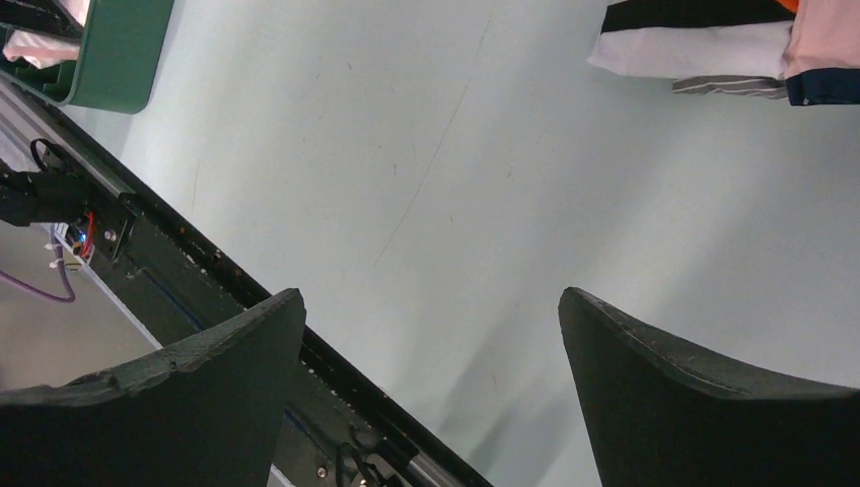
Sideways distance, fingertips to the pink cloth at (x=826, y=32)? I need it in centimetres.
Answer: right 21.0
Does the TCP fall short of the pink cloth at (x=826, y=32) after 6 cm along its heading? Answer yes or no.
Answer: Yes
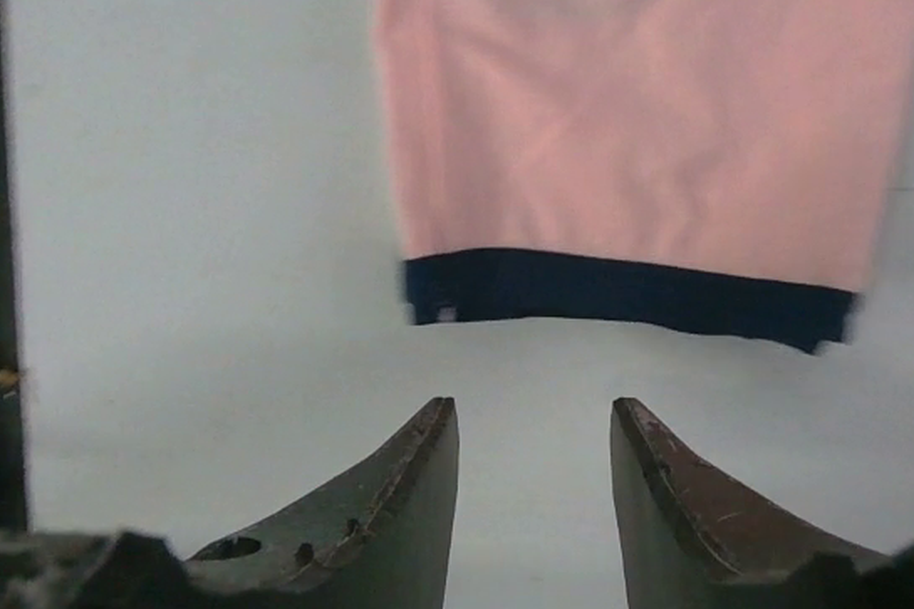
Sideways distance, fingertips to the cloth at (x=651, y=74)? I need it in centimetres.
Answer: right 3.4
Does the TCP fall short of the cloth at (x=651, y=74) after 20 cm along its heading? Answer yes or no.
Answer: No
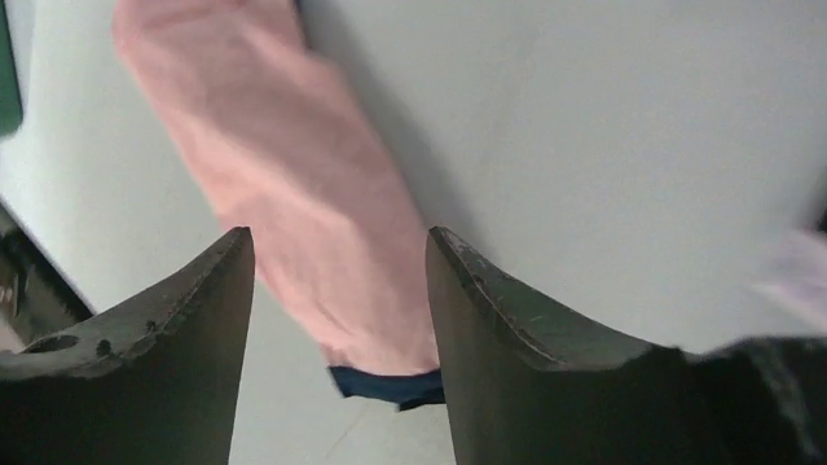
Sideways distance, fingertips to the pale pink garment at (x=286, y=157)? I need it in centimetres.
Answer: left 2.2
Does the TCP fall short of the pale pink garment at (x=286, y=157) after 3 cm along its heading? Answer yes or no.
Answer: Yes
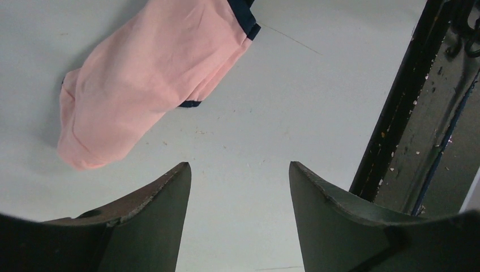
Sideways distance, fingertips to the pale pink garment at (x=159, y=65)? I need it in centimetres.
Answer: left 7.3
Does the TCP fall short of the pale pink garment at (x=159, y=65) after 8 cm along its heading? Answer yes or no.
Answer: Yes
